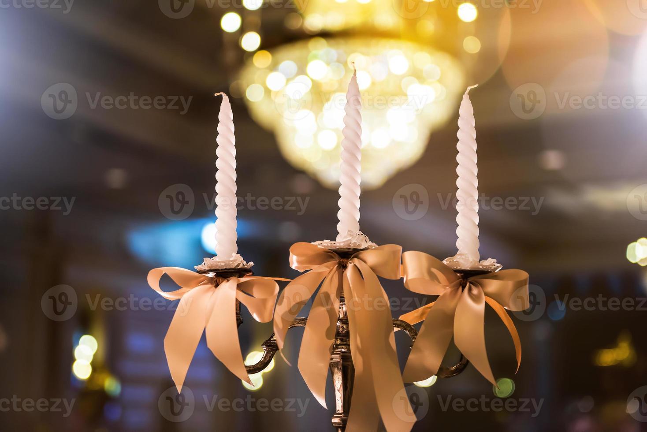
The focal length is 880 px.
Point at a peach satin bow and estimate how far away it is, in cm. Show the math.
Pixel: (210, 316)
Endpoints: (164, 346), (284, 279)
Span in the image = √((284 − 164)² + (346 − 279)²) = 137 px
Real span ≈ 15.9 cm
Distance from the camera = focal length × real span ÷ span in the image = 880 × 15.9 ÷ 137 = 102.1 cm
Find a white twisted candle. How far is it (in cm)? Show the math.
Pixel: (468, 182)
Endpoints: (468, 88), (470, 258)
Span in the image = √((470 − 468)² + (258 − 88)²) = 170 px
Real span ≈ 20.0 cm
Distance from the camera = focal length × real span ÷ span in the image = 880 × 20.0 ÷ 170 = 103.5 cm
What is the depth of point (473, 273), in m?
0.998
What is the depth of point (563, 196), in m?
1.524
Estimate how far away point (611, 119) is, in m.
1.527
